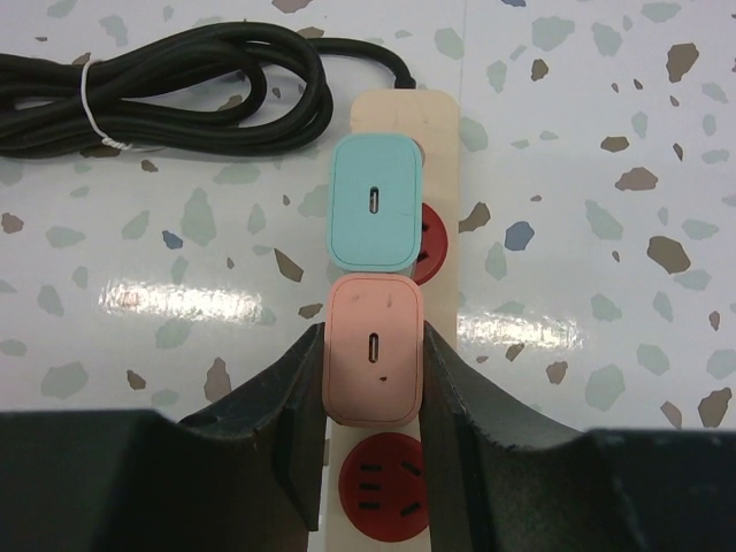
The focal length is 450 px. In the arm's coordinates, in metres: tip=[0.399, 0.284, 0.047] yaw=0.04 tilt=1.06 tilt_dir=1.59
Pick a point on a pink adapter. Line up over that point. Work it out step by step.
Pink adapter: at (374, 332)
Where the gripper would land: (372, 337)
Gap right in the picture ~ 0.000 m
Gap up in the picture ~ -0.001 m
Picture right, in the arm's axes = (cos(yaw), sin(yaw)) = (cos(0.04), sin(0.04)) = (0.999, 0.040)
Picture up, in the arm's axes = (-sin(yaw), cos(yaw)) = (-0.040, 0.999)
Move = gap right * picture right + gap up * picture up = 0.000 * (0.999, 0.040) + (-0.001) * (-0.040, 0.999) = (0.000, -0.001) m
Goal = tip + move = (0.399, 0.284) + (0.000, -0.001) = (0.399, 0.283) m
Distance to move = sqrt(0.000**2 + (-0.001)**2) = 0.001 m
Lined up before the move (within 0.02 m)? 0.001 < 0.02, so yes
